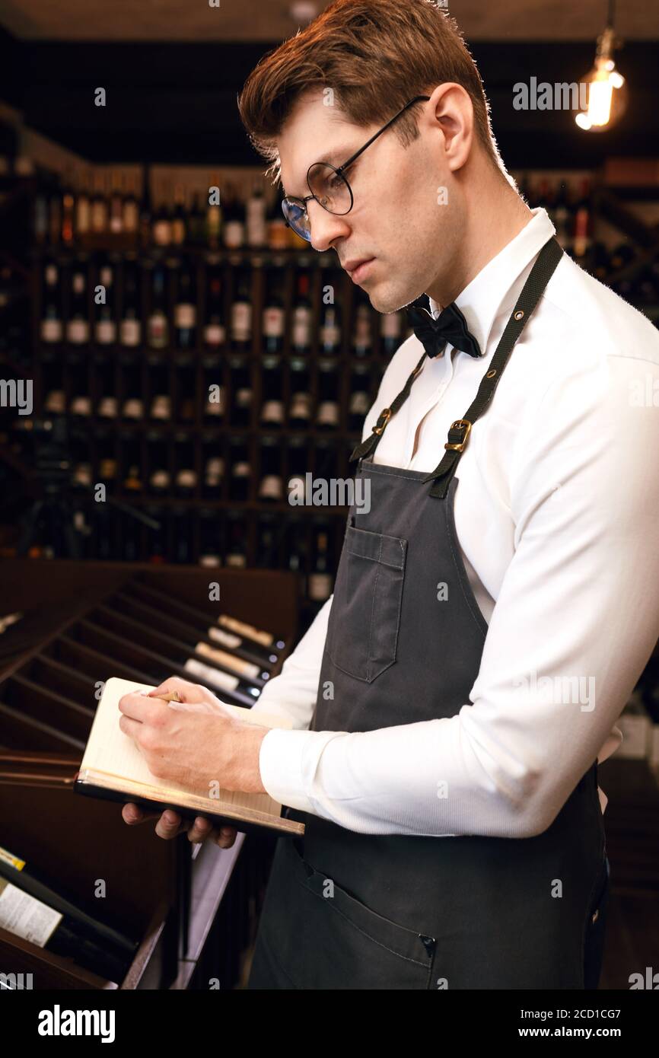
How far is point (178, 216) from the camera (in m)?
5.152
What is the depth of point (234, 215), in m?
5.027
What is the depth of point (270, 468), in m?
5.012
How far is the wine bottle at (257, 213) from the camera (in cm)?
481.6
